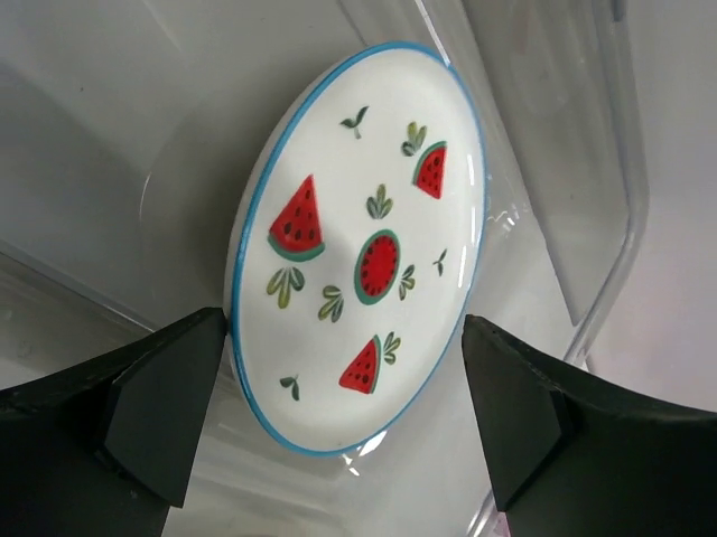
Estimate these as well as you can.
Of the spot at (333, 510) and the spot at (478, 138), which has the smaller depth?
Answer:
the spot at (478, 138)
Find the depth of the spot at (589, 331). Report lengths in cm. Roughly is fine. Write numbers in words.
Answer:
twenty-nine centimetres
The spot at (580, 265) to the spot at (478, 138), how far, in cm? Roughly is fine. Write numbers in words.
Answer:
twenty-two centimetres
